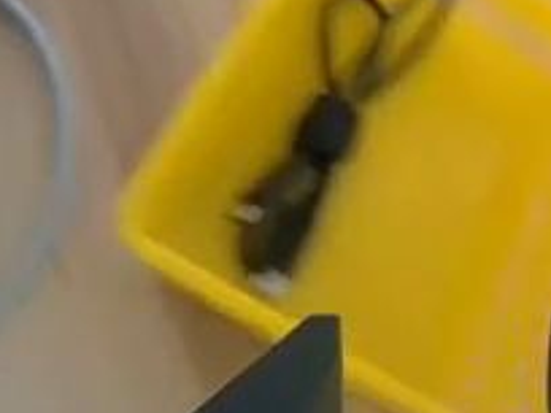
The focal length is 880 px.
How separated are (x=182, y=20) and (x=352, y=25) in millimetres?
53

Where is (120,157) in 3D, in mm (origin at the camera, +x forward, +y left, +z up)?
(249, 42, 14)

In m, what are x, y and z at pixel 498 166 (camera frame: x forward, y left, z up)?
(0.281, -0.073, 0.013)

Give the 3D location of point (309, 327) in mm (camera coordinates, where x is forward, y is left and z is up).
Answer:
(98, -4, -14)

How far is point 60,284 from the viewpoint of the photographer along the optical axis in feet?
0.769

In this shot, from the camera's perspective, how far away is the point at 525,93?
28.9 cm

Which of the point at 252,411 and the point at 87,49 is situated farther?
the point at 87,49

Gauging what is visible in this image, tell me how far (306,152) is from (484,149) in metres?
0.068

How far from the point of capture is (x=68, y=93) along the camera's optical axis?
250mm

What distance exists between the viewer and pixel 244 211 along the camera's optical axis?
0.244m

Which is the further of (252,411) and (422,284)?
(422,284)

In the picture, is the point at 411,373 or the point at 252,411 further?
the point at 411,373

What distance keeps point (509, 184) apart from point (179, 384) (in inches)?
4.83

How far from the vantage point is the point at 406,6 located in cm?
27.5

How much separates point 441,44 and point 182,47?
0.278 feet

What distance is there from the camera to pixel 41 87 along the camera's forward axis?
250 millimetres

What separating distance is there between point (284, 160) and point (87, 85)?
5.9 cm

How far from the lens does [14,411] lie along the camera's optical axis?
8.74 inches

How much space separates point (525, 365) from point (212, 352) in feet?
0.275

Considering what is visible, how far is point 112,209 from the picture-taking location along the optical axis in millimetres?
244

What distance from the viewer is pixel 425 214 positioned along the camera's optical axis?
0.882 ft
